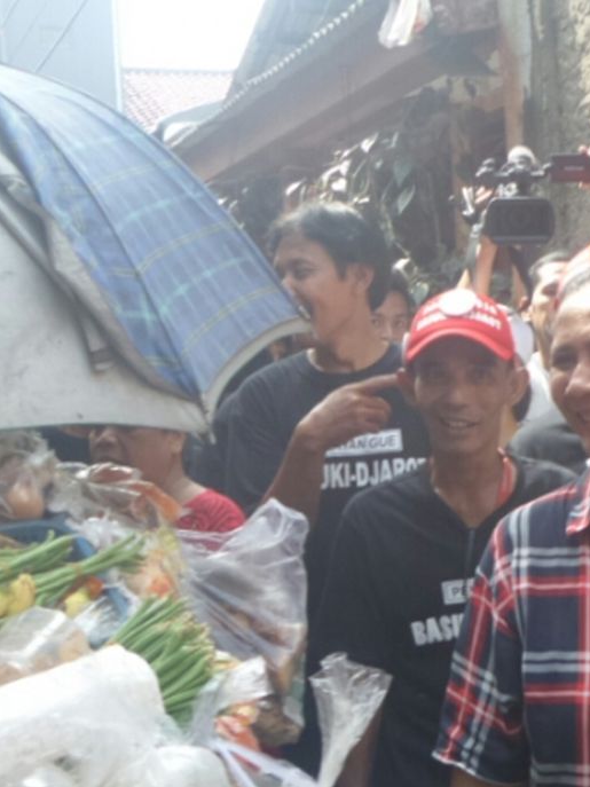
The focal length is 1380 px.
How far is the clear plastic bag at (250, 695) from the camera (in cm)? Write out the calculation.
Opposite edges: (188, 726), (300, 726)
Real size: about 18.7 cm
Apparent size = 300 - 188 = 112 px
Distance from the camera = focal length * real size / apparent size = 1380 * 18.7 / 112 = 230.4 cm
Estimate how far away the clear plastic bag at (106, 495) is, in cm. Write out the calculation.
Opposite edges: (49, 491), (181, 506)
Real size: about 27.0 cm
Apparent size = sqrt((181 - 49)^2 + (506 - 491)^2) = 133 px
Distance from the camera = focal length * real size / apparent size = 1380 * 27.0 / 133 = 280.2 cm
